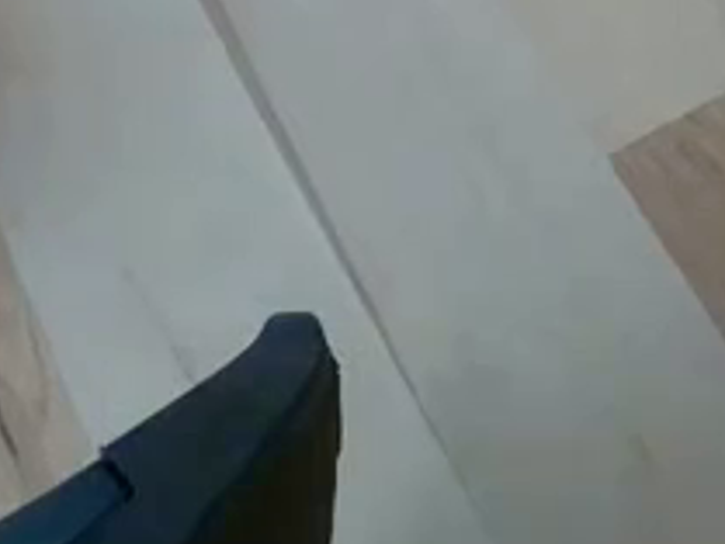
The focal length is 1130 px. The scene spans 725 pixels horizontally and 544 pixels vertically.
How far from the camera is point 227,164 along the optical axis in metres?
0.177

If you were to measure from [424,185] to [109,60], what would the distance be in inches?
2.21

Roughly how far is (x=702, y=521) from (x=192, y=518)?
0.104 meters

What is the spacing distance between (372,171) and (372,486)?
4.7cm

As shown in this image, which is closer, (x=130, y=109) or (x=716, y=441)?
(x=716, y=441)

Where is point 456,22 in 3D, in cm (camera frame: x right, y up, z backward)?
(1.6, 4.1, -18.0)

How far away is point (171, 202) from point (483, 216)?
0.157 feet

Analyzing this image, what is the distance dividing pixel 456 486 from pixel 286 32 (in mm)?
77

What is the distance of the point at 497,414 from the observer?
0.161 m

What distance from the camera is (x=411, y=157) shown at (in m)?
0.174

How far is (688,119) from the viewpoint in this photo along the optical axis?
171 millimetres

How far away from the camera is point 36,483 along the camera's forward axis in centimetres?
16.5

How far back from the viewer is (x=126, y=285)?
172 mm

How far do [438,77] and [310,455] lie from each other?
0.099 metres

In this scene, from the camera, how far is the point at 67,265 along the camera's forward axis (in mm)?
174

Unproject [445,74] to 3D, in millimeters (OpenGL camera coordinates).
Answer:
(14, 32, -177)

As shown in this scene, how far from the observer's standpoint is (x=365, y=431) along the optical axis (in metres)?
0.162

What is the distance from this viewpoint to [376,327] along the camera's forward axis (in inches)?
6.56

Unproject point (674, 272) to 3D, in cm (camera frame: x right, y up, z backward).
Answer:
(4.7, 0.0, -16.4)
